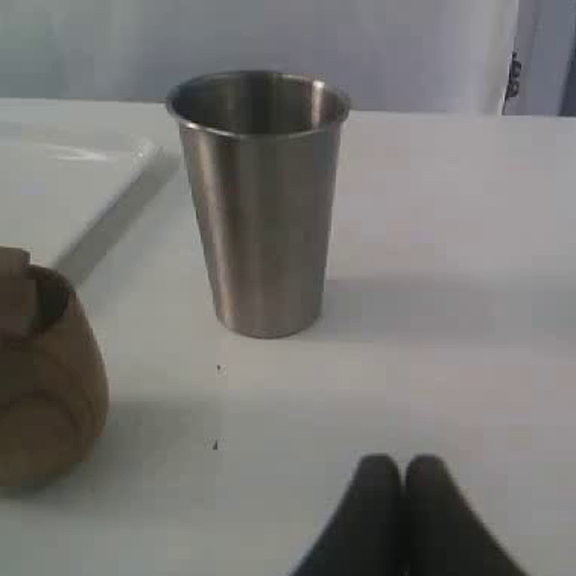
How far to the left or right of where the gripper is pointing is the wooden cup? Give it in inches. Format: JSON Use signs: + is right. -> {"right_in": -5.7}
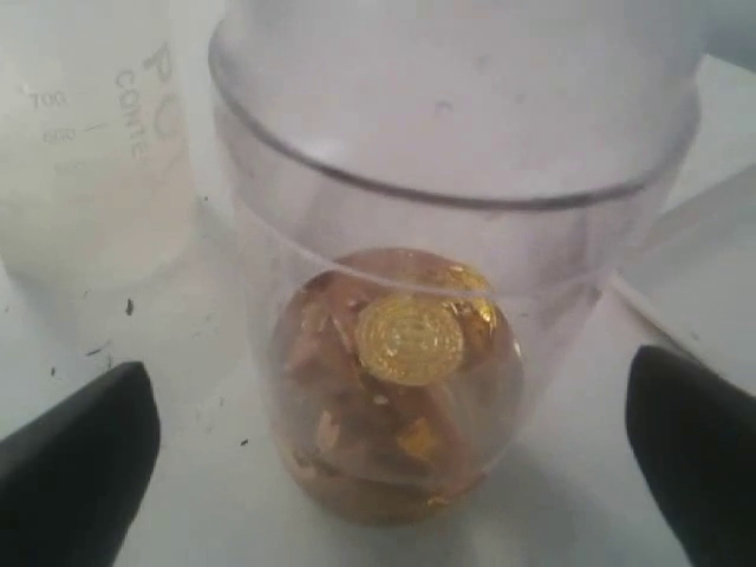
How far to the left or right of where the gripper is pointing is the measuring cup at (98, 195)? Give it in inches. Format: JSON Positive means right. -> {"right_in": -4.3}
